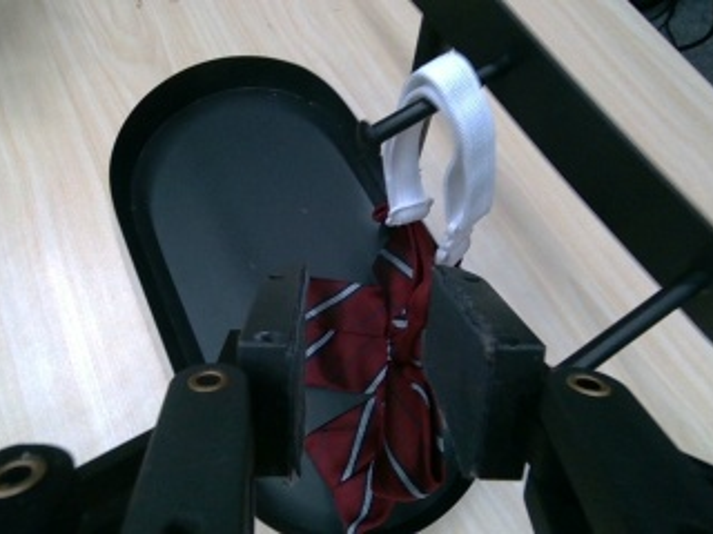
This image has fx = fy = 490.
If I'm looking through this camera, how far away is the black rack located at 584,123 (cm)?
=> Around 11.2 centimeters.
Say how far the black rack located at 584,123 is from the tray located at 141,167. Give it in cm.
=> Around 28.0 centimeters.
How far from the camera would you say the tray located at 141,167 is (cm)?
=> Around 31.1 centimeters.
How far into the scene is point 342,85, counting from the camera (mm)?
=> Around 347 millimeters.
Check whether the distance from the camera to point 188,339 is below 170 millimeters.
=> No.
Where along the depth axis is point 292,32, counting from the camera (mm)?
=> Around 363 millimeters.
